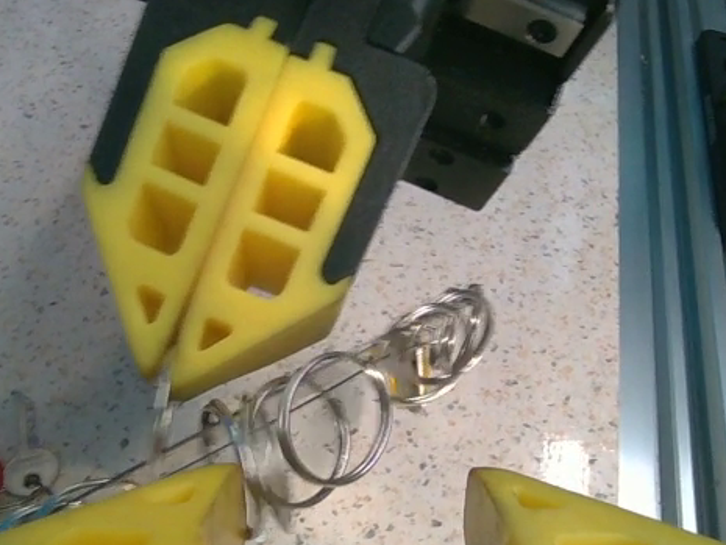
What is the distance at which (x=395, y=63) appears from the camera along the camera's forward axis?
10.3cm

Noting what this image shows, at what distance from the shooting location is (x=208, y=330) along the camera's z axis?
0.342ft

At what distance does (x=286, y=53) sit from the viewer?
0.103 metres

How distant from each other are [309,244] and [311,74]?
0.029 metres

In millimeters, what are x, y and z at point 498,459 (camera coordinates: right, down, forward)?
(53, 74, 239)

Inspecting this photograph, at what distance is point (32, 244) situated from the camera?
10.76 inches

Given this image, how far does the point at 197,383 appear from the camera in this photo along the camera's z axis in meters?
0.105

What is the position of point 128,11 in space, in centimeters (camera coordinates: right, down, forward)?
(-15.1, -16.8, 38.7)

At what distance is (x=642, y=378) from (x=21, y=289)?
0.909 ft

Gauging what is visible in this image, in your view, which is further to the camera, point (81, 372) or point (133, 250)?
point (81, 372)

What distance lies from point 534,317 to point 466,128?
159 millimetres

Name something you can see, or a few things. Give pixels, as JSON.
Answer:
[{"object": "thin grey wire keyring", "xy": [272, 442]}]

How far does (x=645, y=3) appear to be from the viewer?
0.483 m

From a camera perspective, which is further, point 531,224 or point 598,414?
point 531,224

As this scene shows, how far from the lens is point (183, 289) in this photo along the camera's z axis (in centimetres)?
10.3

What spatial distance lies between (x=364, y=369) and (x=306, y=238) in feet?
0.499

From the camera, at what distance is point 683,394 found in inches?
10.66

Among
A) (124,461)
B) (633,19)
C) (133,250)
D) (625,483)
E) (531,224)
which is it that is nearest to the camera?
(133,250)
